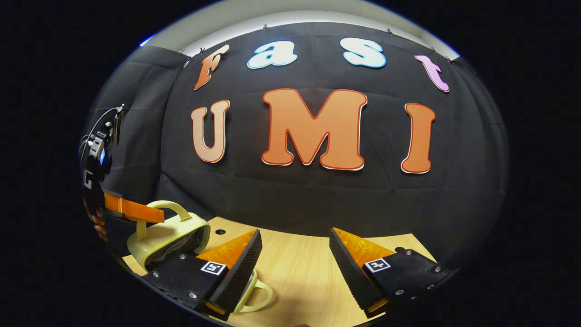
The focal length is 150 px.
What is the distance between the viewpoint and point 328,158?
458 mm

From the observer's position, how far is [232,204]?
2.025ft

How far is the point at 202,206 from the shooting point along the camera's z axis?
0.688m

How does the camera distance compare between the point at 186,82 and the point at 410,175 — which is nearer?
the point at 410,175

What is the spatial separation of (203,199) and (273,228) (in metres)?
0.402

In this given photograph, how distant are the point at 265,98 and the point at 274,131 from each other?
150 millimetres

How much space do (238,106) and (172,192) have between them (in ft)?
2.302

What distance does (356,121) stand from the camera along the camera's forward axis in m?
0.409

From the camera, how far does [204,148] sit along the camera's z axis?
56.7cm

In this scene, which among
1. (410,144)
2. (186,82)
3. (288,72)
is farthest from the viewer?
(186,82)

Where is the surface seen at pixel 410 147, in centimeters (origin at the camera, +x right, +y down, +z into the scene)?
(41.0, -8.2, 38.7)

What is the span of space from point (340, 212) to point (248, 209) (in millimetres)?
388

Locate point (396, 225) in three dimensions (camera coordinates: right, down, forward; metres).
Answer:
(0.452, 0.286, 0.478)

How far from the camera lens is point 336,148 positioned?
0.443m

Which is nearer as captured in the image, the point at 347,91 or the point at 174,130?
the point at 347,91

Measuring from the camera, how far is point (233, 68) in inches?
18.86

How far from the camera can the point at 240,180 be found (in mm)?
562
